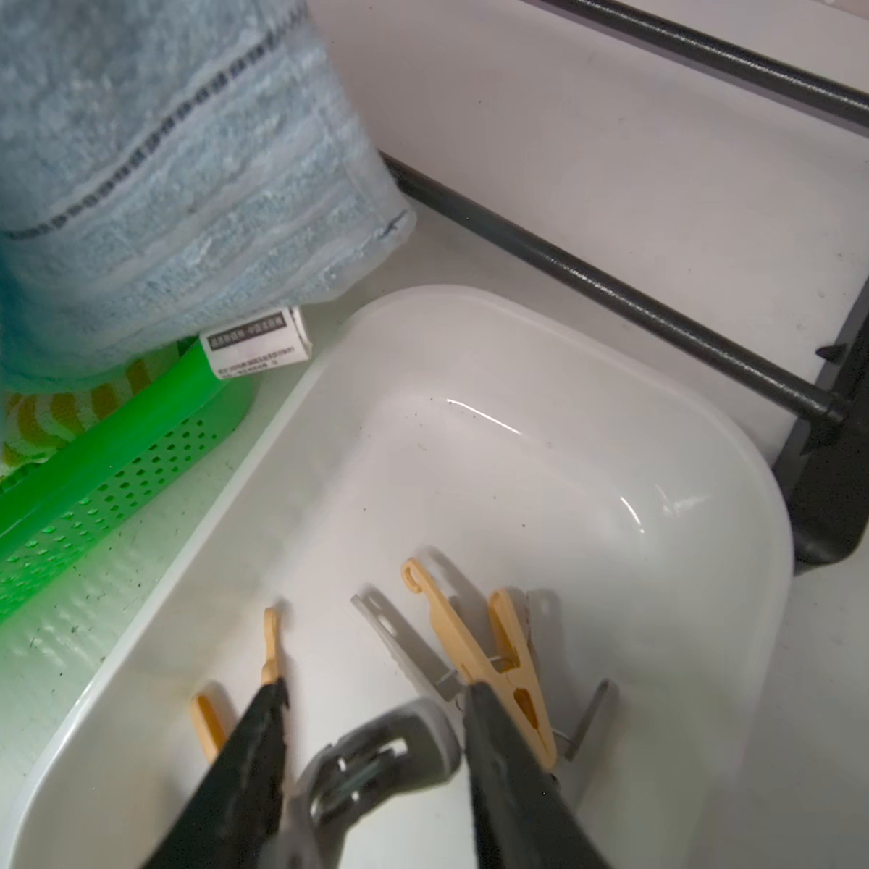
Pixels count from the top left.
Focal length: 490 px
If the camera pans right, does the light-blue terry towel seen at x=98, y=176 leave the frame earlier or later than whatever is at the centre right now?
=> Earlier
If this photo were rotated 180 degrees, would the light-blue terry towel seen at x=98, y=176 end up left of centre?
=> No
